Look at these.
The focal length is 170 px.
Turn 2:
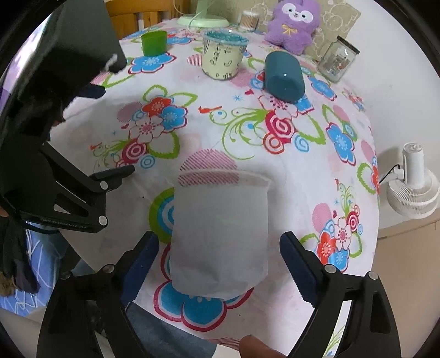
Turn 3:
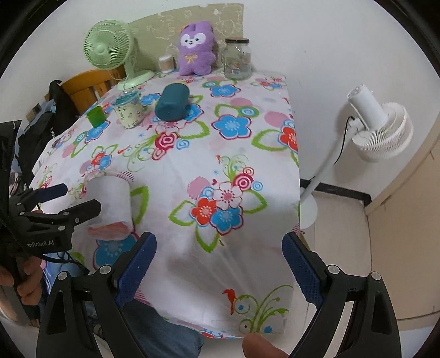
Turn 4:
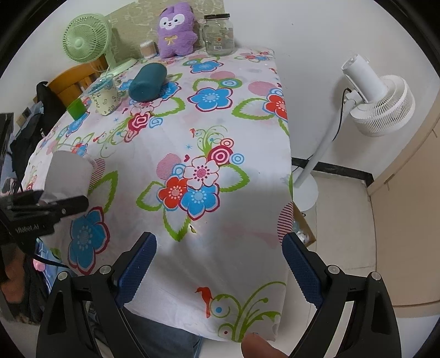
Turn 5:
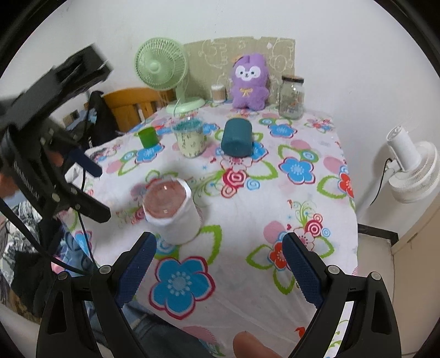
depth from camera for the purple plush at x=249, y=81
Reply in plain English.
49.7 centimetres.
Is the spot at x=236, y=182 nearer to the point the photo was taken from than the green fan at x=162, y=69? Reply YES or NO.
YES
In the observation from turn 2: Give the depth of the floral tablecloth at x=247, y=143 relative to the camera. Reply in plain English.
It's 19.0 centimetres away.
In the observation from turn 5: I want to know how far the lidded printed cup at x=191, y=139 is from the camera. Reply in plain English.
34.8 centimetres, roughly.
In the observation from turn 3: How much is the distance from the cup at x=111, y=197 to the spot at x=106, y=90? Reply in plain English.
It's about 87.9 centimetres.
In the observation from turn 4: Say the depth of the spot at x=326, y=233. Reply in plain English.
About 82.0 centimetres from the camera.
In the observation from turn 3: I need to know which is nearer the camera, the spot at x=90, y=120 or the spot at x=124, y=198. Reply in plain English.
The spot at x=124, y=198 is in front.
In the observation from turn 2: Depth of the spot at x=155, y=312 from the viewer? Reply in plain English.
Approximately 11.5 centimetres.
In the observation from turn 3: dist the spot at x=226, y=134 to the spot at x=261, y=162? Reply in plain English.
It's about 8.7 centimetres.
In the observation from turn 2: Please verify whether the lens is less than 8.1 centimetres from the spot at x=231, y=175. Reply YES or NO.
NO
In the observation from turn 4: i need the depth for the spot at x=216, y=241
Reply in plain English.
Around 15.5 centimetres.
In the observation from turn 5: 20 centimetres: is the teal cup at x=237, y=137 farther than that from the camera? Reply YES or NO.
YES
